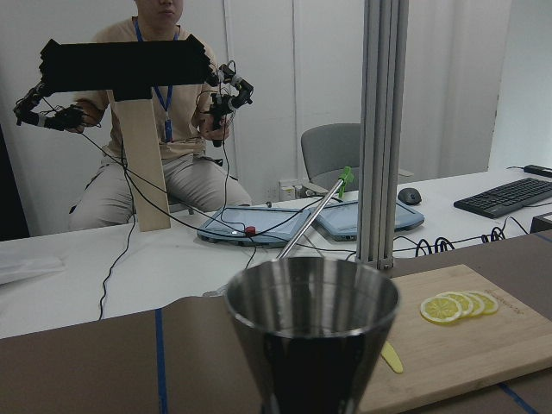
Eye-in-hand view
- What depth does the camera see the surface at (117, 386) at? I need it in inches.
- About 20.2in
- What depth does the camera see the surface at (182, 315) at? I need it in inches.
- About 25.4in
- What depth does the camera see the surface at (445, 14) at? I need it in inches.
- About 94.7in
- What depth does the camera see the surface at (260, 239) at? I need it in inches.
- About 42.7in
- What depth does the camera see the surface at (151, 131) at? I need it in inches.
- About 45.4in
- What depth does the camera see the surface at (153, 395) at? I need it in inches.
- About 19.6in
